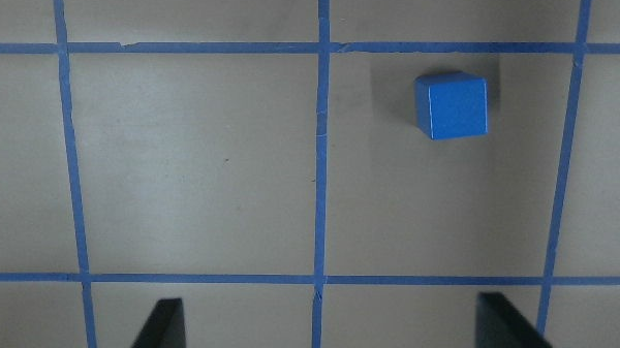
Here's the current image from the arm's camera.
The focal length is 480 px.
Let me know the depth of the blue block. (Unit: cm) Tell me briefly.
41.0 cm from the camera.
right of the claw: the blue block?
yes
How much should the hand move up or down, in its own frame, to line up with the blue block (cm)? Tell me briefly.
That's 5.8 cm up, gripper frame.
